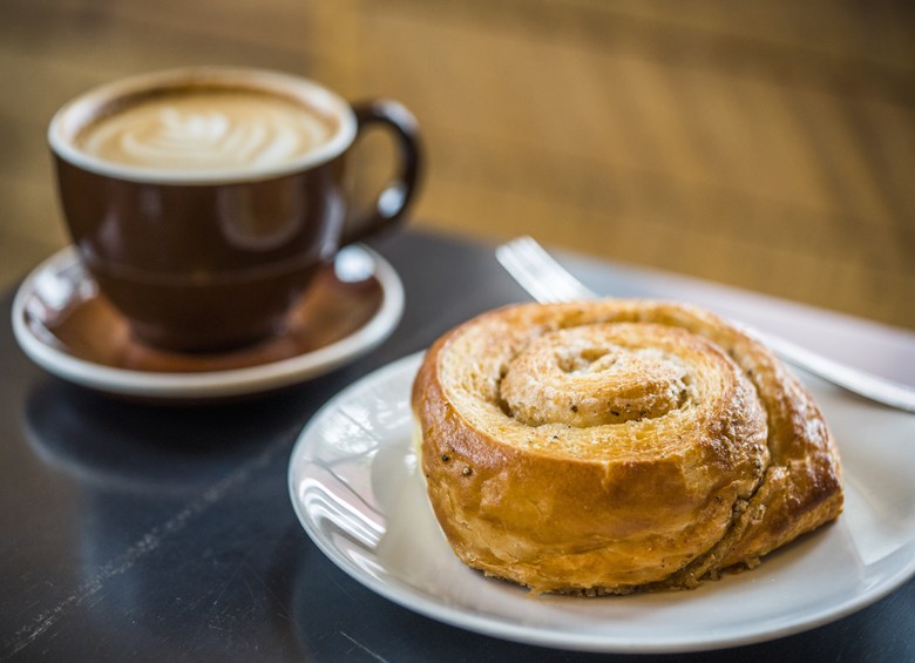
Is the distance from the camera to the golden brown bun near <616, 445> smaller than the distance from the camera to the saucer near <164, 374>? yes
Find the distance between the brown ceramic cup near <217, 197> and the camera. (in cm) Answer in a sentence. The brown ceramic cup near <217, 197> is at a depth of 52.7 cm.
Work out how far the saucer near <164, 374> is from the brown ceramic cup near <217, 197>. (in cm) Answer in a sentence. The estimated distance from the brown ceramic cup near <217, 197> to the saucer near <164, 374> is 6.1 cm.
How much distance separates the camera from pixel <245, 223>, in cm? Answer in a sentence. Pixel <245, 223> sits 53.4 cm from the camera.
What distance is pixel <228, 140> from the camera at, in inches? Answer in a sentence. The z-distance from the camera to pixel <228, 140> is 22.2 in.
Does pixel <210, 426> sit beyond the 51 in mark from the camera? no
